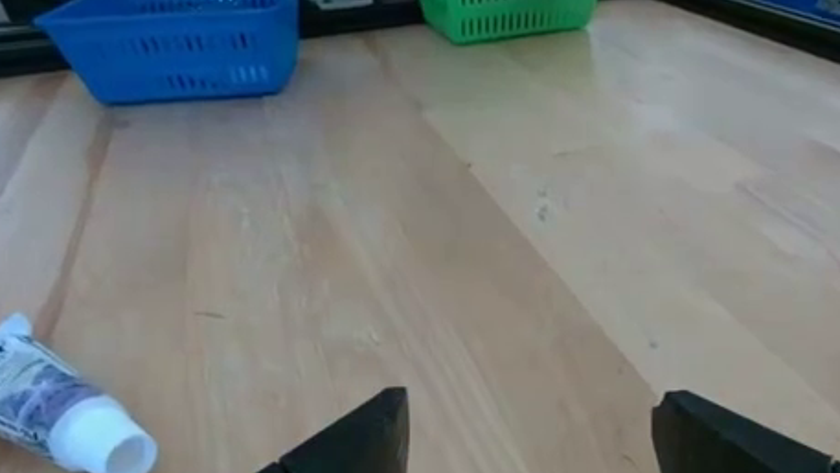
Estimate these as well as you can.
<question>how far is the white tube at [0, 381] in front of gripper along the direction its pointing
[mm] Return JSON.</question>
<answer>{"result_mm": 62}</answer>
<question>Which side of the fingers is the white tube at [0, 381] on, and how far over? [mm] Return JSON. Count right as positive.</question>
<answer>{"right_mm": -150}</answer>
